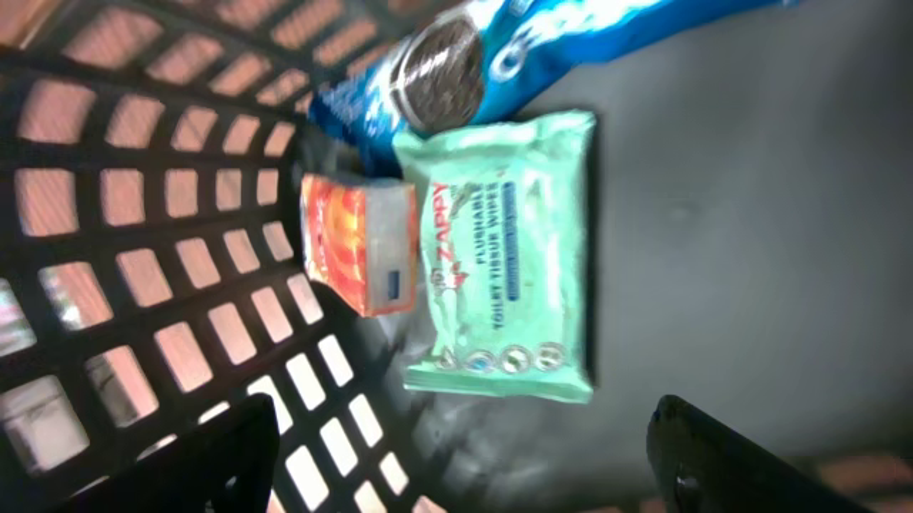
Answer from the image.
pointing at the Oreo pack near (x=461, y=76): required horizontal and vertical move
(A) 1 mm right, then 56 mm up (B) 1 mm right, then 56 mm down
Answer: (A) 1 mm right, then 56 mm up
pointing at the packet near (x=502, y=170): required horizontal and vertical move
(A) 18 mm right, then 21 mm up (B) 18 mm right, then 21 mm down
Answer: (A) 18 mm right, then 21 mm up
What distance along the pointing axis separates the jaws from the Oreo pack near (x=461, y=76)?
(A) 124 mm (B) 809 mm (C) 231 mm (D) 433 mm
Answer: (A) 124 mm
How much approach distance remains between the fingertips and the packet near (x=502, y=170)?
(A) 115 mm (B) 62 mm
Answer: (A) 115 mm
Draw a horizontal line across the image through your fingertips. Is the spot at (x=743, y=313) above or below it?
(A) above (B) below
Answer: (A) above
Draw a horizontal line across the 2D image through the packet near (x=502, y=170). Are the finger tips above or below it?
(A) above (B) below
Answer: (B) below
